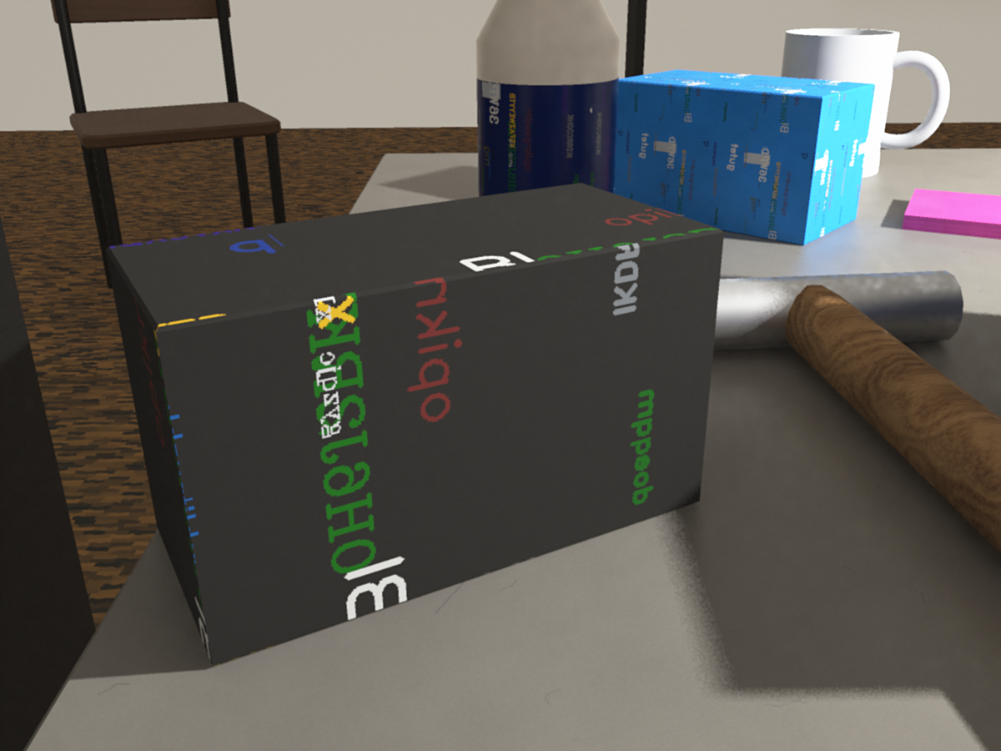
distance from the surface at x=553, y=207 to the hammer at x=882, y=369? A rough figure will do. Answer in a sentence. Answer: I'd say 11cm.
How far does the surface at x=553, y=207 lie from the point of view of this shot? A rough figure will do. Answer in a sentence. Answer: The depth is 24cm.
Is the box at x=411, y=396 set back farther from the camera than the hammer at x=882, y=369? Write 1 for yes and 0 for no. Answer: 0
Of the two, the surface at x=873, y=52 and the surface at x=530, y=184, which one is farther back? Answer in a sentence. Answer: The surface at x=873, y=52 is further away.
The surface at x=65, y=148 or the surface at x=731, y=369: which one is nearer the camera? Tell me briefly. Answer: The surface at x=731, y=369, by the look of it.
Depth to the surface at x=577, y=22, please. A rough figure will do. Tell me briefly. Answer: Close to 37cm.
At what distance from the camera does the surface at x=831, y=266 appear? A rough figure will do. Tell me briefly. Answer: Around 45cm.
